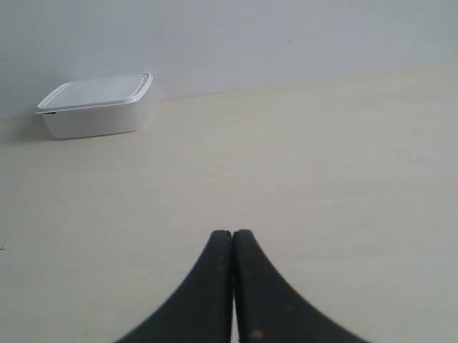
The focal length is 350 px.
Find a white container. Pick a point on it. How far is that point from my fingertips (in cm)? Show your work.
Where the fingertips would meet: at (232, 256), depth ~ 12.0 cm
White container: at (97, 106), depth ~ 58.8 cm
Forward = object depth - fingertip depth = 58.8 - 12.0 = 46.8 cm
Right of the fingertips ~ -21.8 cm
Down from the fingertips ~ -11.9 cm
Distance = sqrt(forward**2 + right**2 + down**2) = sqrt(46.8**2 + (-21.8)**2 + (-11.9)**2) = 53.0 cm
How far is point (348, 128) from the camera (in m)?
0.527
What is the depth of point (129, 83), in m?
0.644
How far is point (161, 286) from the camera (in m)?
0.335
